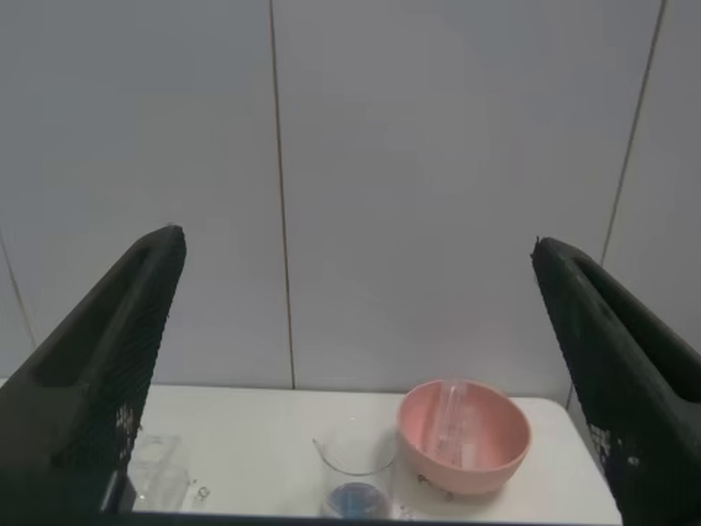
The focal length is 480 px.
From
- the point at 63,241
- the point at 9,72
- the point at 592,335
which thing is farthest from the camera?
the point at 63,241

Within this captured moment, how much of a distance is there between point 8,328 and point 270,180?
47.5 cm

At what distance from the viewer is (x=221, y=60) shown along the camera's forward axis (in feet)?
1.738

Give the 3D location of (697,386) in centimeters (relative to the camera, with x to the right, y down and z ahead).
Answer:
(5.8, 2.1, 8.2)

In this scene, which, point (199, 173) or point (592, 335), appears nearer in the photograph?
point (592, 335)

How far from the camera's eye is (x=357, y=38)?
520 mm

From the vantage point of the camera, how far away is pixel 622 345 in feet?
0.294

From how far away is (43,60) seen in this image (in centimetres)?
53.1

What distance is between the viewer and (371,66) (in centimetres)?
53.1

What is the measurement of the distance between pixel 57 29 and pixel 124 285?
0.580 m

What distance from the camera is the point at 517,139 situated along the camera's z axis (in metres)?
0.560

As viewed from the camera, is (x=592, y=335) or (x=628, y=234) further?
(x=628, y=234)

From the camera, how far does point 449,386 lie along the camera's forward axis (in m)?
0.624

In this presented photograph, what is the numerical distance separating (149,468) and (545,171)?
0.601m

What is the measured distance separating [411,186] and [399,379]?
289 millimetres

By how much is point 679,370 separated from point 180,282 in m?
0.635

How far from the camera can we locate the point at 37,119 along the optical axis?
21.97 inches

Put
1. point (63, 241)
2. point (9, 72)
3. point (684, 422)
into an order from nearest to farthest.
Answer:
point (684, 422), point (9, 72), point (63, 241)

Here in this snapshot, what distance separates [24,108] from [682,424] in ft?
2.267

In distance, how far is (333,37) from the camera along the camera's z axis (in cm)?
52.0

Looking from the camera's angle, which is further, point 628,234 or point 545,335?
point 545,335

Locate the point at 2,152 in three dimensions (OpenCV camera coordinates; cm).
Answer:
(-44.6, -14.1, 57.5)

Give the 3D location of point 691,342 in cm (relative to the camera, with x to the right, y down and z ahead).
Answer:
(45.5, 10.7, 65.9)
